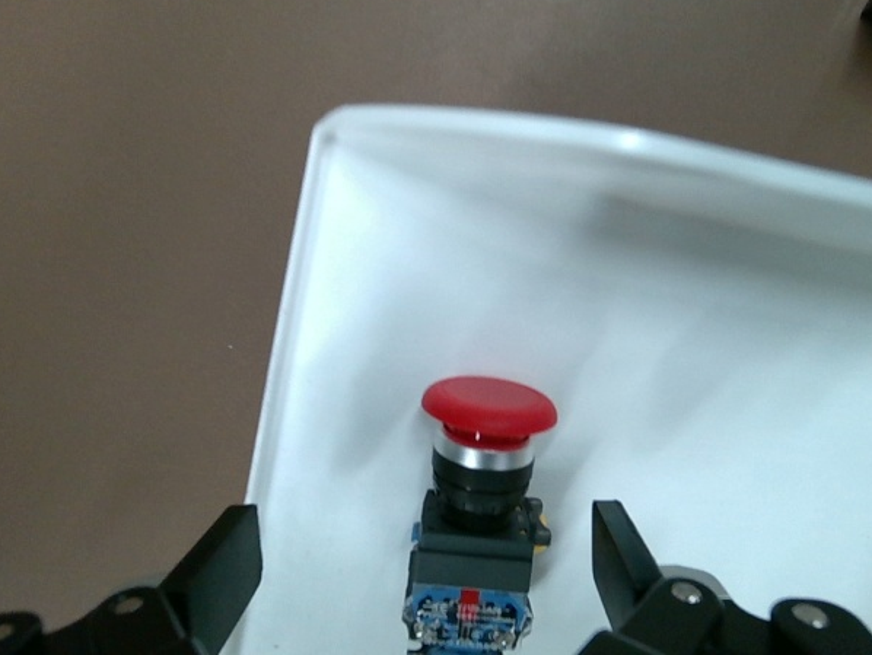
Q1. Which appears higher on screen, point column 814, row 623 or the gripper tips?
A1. The gripper tips

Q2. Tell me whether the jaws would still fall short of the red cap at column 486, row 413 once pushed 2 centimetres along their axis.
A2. Yes

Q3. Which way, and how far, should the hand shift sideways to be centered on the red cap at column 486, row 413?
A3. 0.019 metres to the right

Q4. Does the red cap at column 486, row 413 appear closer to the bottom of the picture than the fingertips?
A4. No

